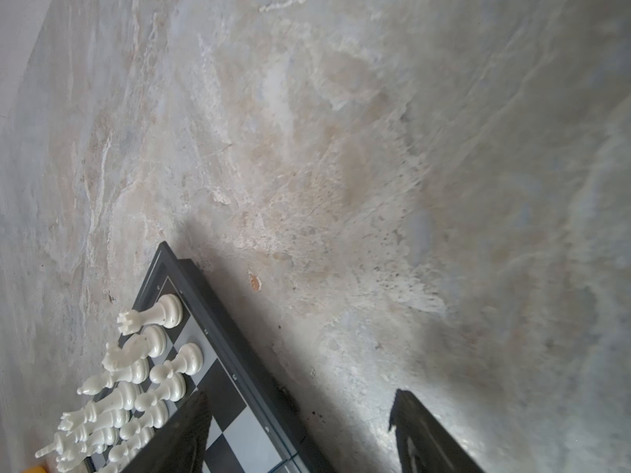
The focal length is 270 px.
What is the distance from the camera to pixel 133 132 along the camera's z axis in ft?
0.65

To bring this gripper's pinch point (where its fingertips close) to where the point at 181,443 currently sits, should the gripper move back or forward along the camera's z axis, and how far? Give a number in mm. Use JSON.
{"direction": "back", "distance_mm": 24}

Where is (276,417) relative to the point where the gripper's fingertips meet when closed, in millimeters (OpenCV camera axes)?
(-12, 23, 29)

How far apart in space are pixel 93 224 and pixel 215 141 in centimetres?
17.3

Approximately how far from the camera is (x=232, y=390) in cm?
13.0

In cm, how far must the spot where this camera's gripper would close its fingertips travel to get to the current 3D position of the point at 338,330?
4.0

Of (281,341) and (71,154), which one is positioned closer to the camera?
(281,341)

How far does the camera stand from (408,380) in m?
0.11

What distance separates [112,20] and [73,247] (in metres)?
0.20

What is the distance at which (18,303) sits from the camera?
37.7 centimetres

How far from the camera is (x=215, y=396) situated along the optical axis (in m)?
0.14

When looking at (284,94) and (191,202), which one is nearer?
(284,94)

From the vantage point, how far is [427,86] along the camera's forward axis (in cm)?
10.3

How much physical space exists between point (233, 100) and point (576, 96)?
0.14m

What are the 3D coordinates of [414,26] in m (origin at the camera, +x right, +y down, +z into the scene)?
(0.036, -0.071, 0.105)

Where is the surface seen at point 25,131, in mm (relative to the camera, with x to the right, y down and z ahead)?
(-352, -120, 311)

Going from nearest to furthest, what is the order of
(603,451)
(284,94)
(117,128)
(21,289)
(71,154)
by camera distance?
(603,451) → (284,94) → (117,128) → (71,154) → (21,289)

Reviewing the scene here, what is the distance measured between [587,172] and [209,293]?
0.17 meters

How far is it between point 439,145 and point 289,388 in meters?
0.13

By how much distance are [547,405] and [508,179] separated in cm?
7.0

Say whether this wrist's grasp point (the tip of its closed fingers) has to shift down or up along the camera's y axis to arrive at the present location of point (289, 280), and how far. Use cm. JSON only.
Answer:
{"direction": "up", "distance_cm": 3.5}

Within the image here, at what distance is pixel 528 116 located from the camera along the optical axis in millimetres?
90

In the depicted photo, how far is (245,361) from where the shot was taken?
0.13 meters

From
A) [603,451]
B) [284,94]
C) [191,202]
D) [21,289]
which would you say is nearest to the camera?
[603,451]

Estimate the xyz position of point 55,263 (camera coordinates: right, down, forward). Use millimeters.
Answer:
(-302, 28, 289)

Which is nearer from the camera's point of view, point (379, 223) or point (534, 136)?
point (534, 136)

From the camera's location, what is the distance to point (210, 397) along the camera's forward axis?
5.45 inches
